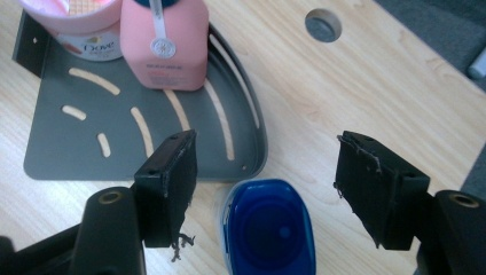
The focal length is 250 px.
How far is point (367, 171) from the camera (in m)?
0.082
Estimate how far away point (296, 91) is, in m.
0.287
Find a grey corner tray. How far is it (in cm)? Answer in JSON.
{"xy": [68, 156], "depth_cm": 23.5}
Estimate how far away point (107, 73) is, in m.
0.258
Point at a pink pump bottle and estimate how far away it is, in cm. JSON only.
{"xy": [167, 64], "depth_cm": 20.2}
